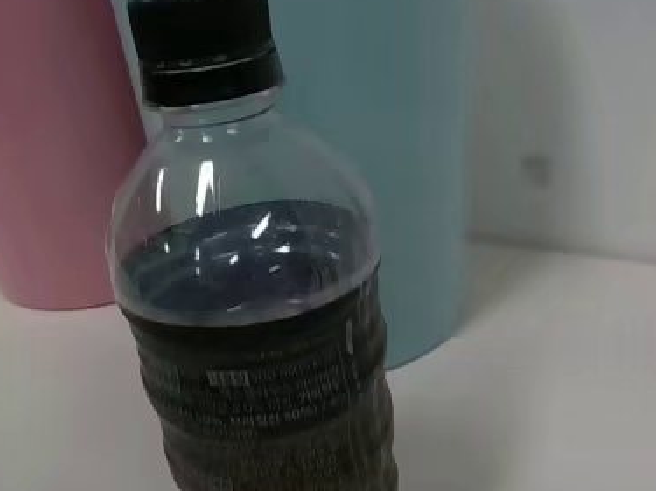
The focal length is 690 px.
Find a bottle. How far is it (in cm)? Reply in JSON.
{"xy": [249, 285], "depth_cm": 15.1}
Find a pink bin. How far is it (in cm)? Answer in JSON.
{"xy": [4, 20], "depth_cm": 33.0}
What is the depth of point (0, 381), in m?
0.365
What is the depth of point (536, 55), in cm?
36.7
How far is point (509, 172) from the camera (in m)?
0.408
